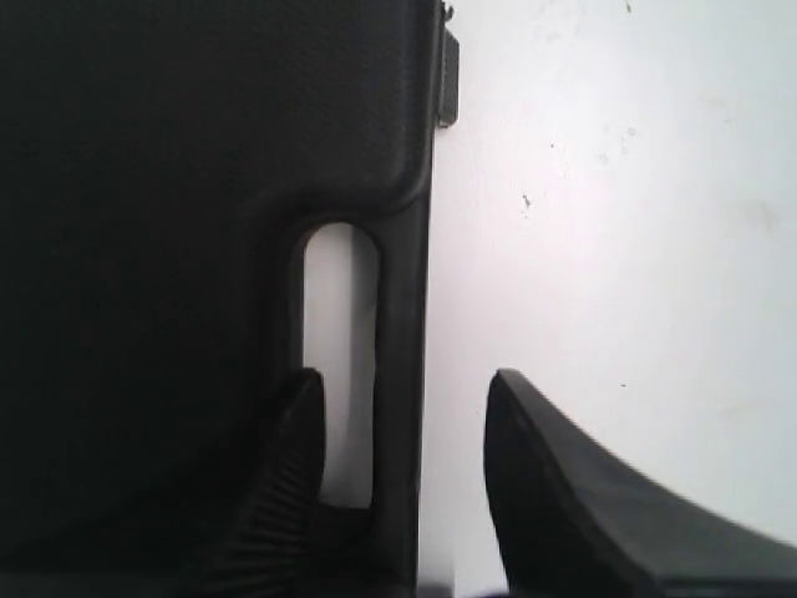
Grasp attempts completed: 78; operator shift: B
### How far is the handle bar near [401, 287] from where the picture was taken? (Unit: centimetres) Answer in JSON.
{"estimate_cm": 17.4}

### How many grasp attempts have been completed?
A total of 78 grasp attempts have been completed.

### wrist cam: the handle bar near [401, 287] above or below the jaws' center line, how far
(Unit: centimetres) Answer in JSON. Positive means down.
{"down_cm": -0.9}

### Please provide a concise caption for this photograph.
Dark object with slot on pale surface

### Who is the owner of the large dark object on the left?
The identity of the owner cannot be determined from the photograph.

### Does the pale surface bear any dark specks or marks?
Yes, several small dark marks are visible on it.

